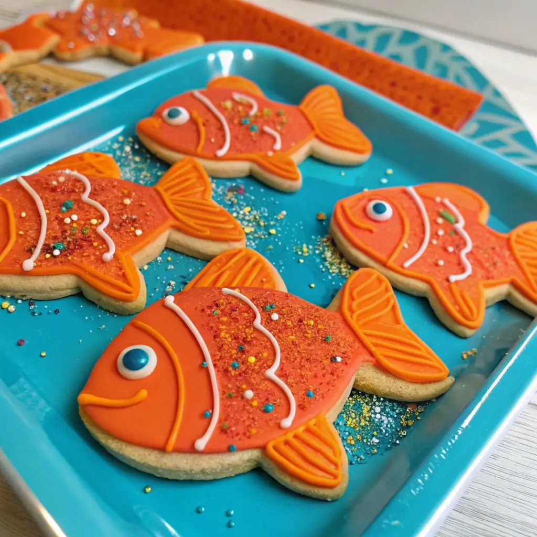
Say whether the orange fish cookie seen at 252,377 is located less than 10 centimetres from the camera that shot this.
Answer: No.
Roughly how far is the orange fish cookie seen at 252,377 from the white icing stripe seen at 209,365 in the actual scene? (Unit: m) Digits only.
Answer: 0.012
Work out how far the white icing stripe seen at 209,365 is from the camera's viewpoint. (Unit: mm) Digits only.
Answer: 200
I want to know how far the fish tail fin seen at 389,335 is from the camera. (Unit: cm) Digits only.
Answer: 21.5
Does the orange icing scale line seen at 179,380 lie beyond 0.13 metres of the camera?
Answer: Yes.
